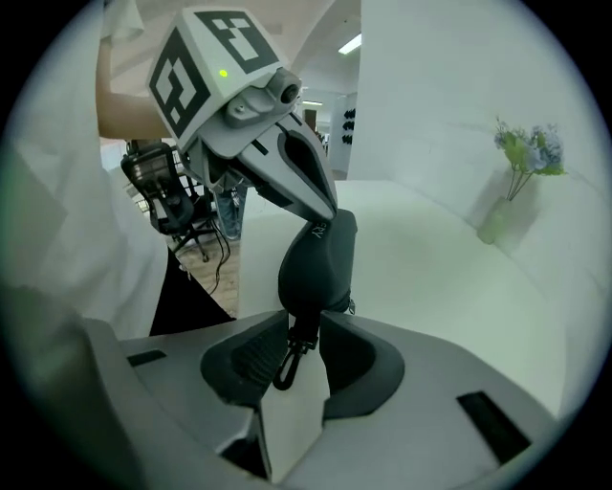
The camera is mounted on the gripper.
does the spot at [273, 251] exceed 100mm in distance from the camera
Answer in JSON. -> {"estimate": true}
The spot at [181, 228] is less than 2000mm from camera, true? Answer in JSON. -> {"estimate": true}
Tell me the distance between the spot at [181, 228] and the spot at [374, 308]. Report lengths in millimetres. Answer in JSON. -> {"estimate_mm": 1272}
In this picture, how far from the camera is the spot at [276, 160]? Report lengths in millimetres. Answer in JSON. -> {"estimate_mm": 101}
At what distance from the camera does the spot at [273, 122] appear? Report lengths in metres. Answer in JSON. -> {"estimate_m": 0.097}
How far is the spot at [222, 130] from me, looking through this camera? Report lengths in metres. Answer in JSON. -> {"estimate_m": 0.072}
